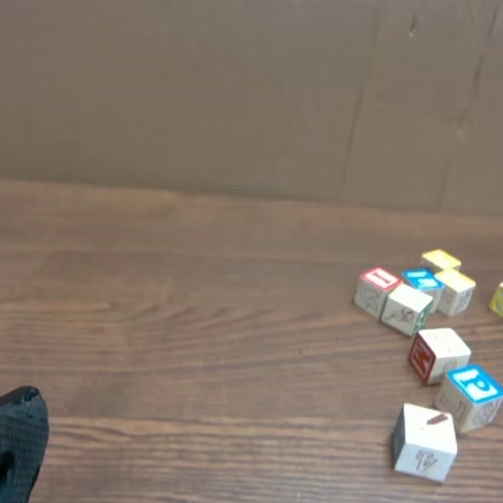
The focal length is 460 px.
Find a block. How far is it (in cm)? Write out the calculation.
Pixel: (472, 393)
Edge pixels: (446, 375), (491, 420)
Span in the image = √((491 − 446)² + (420 − 375)²) = 64 px
True span ≈ 4.3 cm
Distance from the camera = focal length × true span / span in the image = 460 × 4.3 / 64 = 30.9 cm
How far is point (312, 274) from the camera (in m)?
0.463
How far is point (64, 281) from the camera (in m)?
0.404
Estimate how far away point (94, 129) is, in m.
0.569
